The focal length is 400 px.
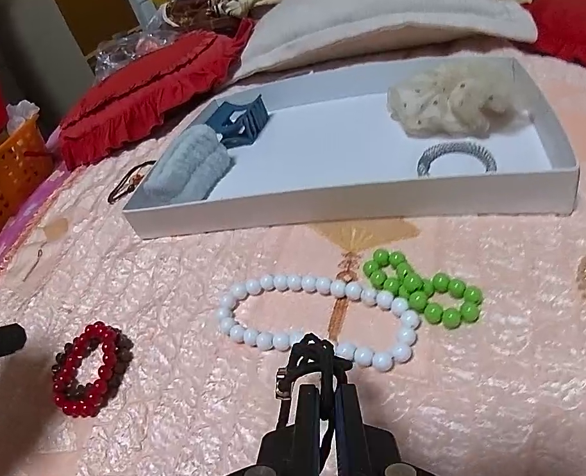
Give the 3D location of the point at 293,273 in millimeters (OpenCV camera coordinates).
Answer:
(0, 21, 239)

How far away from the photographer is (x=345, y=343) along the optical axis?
0.190 meters

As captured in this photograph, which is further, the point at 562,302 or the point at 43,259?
the point at 43,259

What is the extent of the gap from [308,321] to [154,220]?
0.542 ft

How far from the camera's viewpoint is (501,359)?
0.155m

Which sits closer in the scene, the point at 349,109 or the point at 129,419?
the point at 129,419

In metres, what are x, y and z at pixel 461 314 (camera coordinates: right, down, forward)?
(0.081, 0.036, 0.175)

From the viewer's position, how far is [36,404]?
0.230 metres

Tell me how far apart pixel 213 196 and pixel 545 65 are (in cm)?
38.7

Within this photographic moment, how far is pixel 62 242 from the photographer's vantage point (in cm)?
39.8

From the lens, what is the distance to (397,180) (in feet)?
0.725

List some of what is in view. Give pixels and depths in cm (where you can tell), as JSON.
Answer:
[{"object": "white bead bracelet", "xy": [263, 287]}, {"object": "white tray", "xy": [359, 211], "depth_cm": 24.7}, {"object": "black cord bracelet", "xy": [312, 358]}]

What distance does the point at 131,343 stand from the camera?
24.0cm

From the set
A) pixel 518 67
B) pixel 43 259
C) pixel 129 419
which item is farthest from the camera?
pixel 43 259

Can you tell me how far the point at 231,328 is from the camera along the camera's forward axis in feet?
0.705

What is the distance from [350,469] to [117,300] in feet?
0.822

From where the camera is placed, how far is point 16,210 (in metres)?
0.601

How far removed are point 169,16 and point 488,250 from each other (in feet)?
3.550
